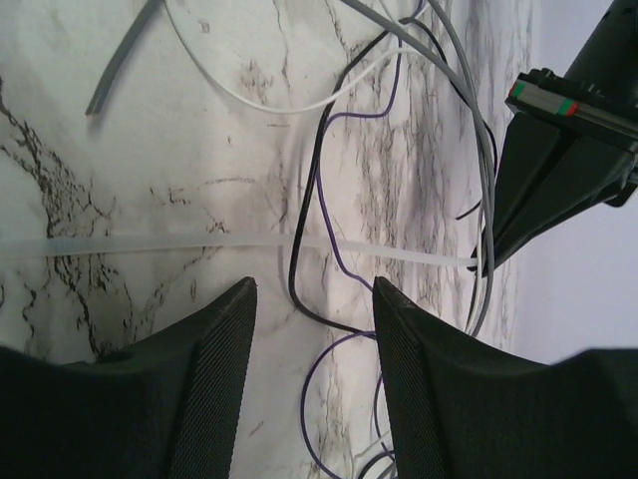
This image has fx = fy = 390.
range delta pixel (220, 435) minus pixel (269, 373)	-0.076 metres
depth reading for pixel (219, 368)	0.090 metres
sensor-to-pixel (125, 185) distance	0.113 metres
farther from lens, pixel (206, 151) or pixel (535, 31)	Pixel (535, 31)
